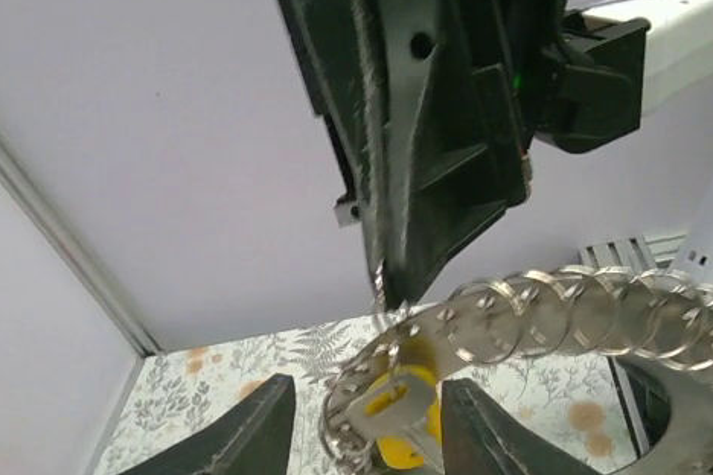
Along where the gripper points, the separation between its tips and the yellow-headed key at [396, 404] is 0.8 centimeters.
